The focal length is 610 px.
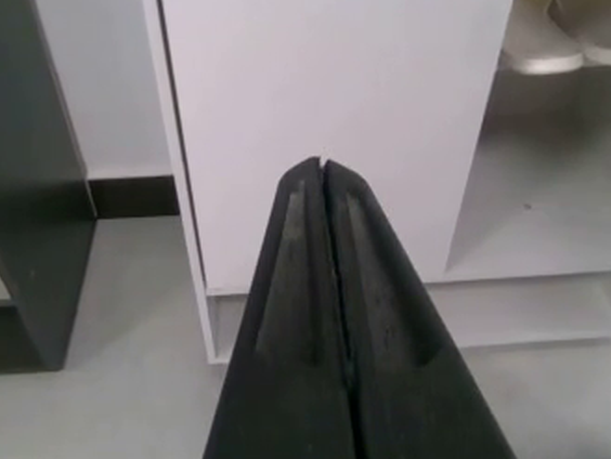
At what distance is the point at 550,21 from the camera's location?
613 millimetres

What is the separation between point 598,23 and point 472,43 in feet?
0.662

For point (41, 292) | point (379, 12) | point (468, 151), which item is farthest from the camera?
point (41, 292)

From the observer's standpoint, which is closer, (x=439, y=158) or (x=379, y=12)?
(x=379, y=12)

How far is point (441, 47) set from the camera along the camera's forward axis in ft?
1.591

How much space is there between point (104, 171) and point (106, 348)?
26.8 cm

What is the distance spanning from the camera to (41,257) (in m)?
0.713

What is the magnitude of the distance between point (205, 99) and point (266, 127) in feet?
0.192

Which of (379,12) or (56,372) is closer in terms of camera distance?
(379,12)

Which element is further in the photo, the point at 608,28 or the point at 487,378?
the point at 487,378

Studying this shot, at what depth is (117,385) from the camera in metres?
0.757

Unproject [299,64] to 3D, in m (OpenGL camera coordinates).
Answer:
(-0.006, 0.131, -0.482)

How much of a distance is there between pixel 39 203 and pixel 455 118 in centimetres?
48.2

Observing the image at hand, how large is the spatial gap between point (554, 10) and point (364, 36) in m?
0.269

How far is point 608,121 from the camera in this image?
2.627 feet

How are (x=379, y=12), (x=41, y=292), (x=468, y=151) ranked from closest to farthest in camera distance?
(x=379, y=12), (x=468, y=151), (x=41, y=292)

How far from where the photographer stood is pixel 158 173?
2.985 ft

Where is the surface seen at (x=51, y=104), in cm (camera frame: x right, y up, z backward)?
(-32.3, 15.7, -75.4)

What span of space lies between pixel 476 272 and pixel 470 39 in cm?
30.6

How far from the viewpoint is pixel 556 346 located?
0.811 metres

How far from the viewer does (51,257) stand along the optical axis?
74.1cm

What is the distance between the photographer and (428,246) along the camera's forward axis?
25.65 inches

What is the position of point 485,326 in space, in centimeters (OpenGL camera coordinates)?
(22.6, -12.2, -79.7)
